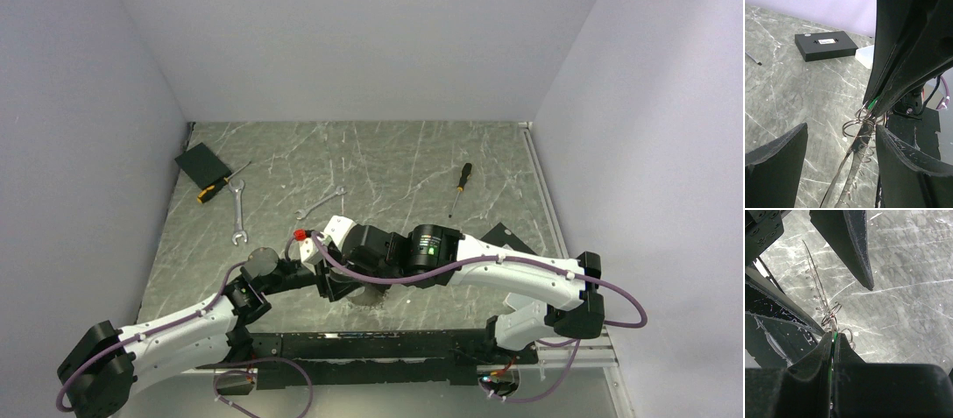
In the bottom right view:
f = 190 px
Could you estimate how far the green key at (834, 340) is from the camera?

Approx. 12.3 centimetres.

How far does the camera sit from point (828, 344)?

Approx. 11.2 centimetres.

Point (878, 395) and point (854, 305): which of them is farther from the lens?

Point (854, 305).

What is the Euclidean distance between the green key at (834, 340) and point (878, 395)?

Approx. 9.3 centimetres.

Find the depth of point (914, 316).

Approx. 38.6 centimetres.

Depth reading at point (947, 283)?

Approx. 37.7 centimetres.

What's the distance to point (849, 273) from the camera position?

Approx. 34.2 centimetres.

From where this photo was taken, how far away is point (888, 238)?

Approx. 33.4 centimetres.

